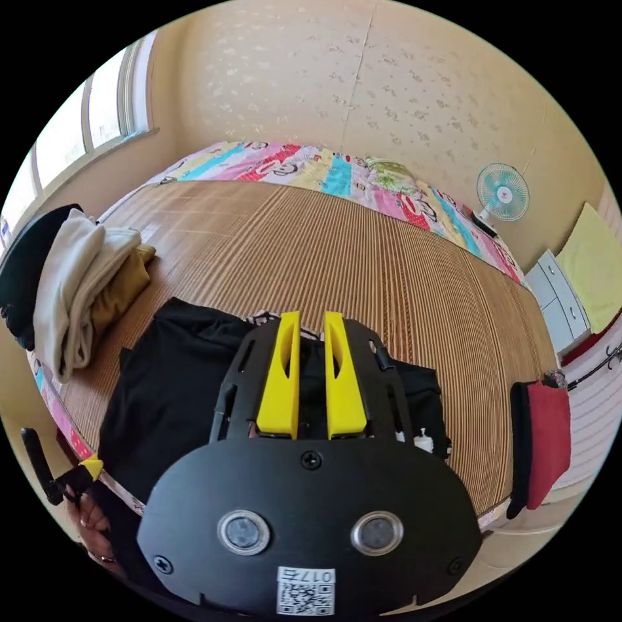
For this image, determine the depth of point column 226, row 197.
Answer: Point column 226, row 197 sits about 505 millimetres away.
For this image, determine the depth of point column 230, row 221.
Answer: Point column 230, row 221 sits about 438 millimetres away.
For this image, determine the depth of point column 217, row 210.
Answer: Point column 217, row 210 sits about 460 millimetres away.
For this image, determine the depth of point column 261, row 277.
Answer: Point column 261, row 277 sits about 356 millimetres away.
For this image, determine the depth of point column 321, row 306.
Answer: Point column 321, row 306 sits about 341 millimetres away.
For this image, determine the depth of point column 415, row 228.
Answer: Point column 415, row 228 sits about 586 millimetres away.
